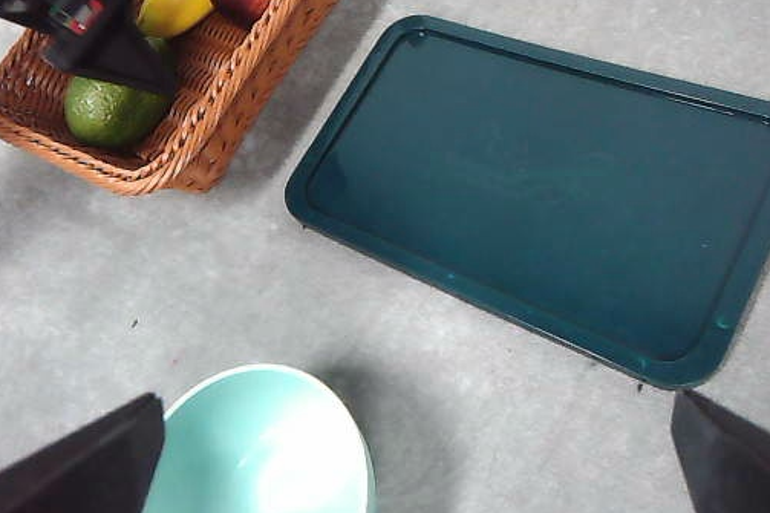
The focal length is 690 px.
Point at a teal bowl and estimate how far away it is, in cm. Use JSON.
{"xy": [245, 495], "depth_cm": 36.6}
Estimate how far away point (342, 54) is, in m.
0.48
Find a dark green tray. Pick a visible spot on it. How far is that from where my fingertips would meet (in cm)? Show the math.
Where the fingertips would meet: at (423, 413), depth ≈ 12.3 cm
Dark green tray: at (559, 187), depth ≈ 38.6 cm
Forward = object depth - fingertip depth = 38.6 - 12.3 = 26.3 cm
Right of the fingertips ≈ 7.8 cm
Down from the fingertips ≈ -6.3 cm
Total distance = sqrt(forward^2 + right^2 + down^2) = sqrt(26.3^2 + 7.8^2 + (-6.3)^2) = 28.1 cm
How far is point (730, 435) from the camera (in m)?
0.10
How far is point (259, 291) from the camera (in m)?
0.42
